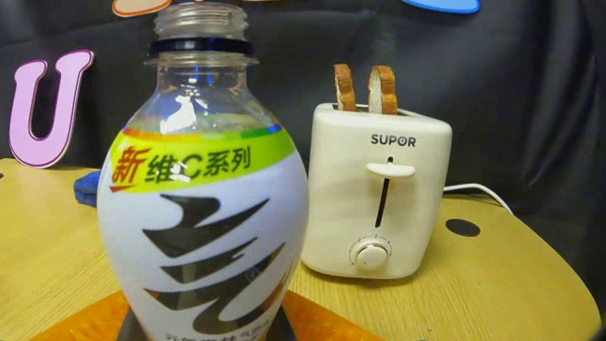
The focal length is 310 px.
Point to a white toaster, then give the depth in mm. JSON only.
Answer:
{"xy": [377, 192], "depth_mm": 255}

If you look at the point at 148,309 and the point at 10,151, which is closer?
the point at 148,309

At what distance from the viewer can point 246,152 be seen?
2.85 inches

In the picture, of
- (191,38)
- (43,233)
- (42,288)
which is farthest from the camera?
(43,233)

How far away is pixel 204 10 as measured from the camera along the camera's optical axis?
0.070m

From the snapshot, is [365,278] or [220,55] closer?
[220,55]

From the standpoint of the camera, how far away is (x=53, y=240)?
272 millimetres

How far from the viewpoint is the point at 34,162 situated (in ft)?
1.759

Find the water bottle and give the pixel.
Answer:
[202, 230]

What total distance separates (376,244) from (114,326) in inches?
8.75

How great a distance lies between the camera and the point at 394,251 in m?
0.269

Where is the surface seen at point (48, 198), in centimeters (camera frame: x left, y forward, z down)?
(44.0, 39.1, 6.2)

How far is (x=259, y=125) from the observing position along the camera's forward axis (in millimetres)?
79

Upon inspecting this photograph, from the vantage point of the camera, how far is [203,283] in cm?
7.2

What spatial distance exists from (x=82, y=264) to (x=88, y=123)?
0.500 meters

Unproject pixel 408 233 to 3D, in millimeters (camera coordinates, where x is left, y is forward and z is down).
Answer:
(-100, 263, 64)

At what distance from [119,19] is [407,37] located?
601 mm

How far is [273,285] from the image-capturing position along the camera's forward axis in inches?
3.39

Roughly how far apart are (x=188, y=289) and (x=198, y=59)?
0.072 metres
